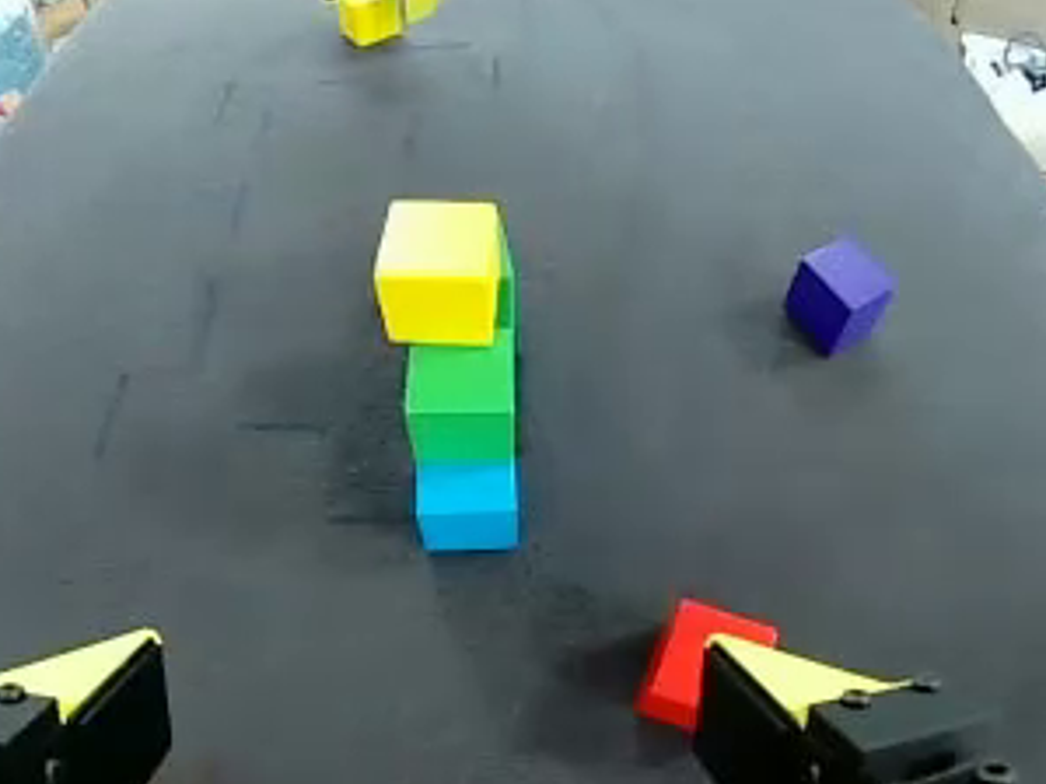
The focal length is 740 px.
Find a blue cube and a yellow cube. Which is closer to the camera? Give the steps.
Blue cube: at (470, 502), depth ≈ 21.7 cm
Yellow cube: at (439, 271), depth ≈ 19.1 cm
Depths: 19.1 < 21.7
Closer to the camera: yellow cube
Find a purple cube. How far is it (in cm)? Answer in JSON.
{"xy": [841, 288], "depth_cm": 24.7}
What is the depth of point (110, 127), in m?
0.414
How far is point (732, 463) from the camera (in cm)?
24.6
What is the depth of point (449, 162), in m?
0.354
